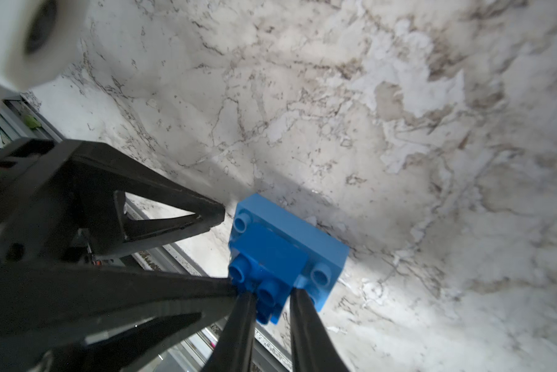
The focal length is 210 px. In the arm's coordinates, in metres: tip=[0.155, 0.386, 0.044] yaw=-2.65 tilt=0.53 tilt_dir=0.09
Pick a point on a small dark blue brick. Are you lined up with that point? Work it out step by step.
Small dark blue brick: at (271, 254)
Going straight down, the gripper lands at: (268, 303)
Error right in the image ≈ -0.002 m
Error up in the image ≈ 0.020 m
Image right, in the arm's axes = (cos(yaw), sin(yaw)) = (cos(-2.65), sin(-2.65)) = (-0.882, -0.472)
Image up, in the arm's axes = (-sin(yaw), cos(yaw)) = (0.472, -0.882)
Move = error right * image right + error up * image up = -0.002 * (-0.882, -0.472) + 0.020 * (0.472, -0.882) = (0.011, -0.017) m
Target = tip + move = (0.155, 0.386) + (0.011, -0.017) = (0.166, 0.369) m
Distance to move = sqrt(0.011^2 + (-0.017)^2) = 0.02025 m
Lined up (within 0.02 m)? 0.02025 >= 0.02, so no
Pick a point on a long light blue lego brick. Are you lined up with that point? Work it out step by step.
Long light blue lego brick: at (293, 232)
Going straight down, the gripper lands at: (268, 303)
Error right in the image ≈ 0.003 m
Error up in the image ≈ 0.025 m
Image right, in the arm's axes = (cos(yaw), sin(yaw)) = (cos(-2.65), sin(-2.65)) = (-0.882, -0.472)
Image up, in the arm's axes = (-sin(yaw), cos(yaw)) = (0.472, -0.882)
Move = error right * image right + error up * image up = 0.003 * (-0.882, -0.472) + 0.025 * (0.472, -0.882) = (0.009, -0.023) m
Target = tip + move = (0.155, 0.386) + (0.009, -0.023) = (0.164, 0.363) m
Distance to move = sqrt(0.009^2 + (-0.023)^2) = 0.025 m
Lined up (within 0.02 m)? 0.025 >= 0.02, so no
